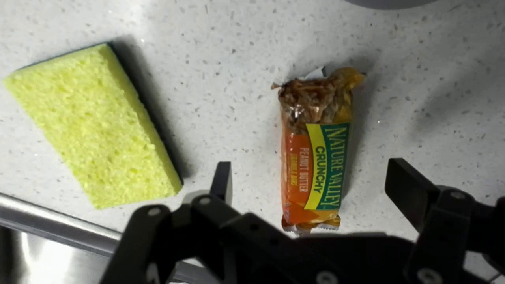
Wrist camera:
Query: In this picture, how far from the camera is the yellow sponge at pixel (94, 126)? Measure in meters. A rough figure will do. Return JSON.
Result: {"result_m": 0.18}
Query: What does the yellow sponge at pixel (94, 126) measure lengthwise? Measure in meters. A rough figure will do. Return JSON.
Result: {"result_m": 0.11}
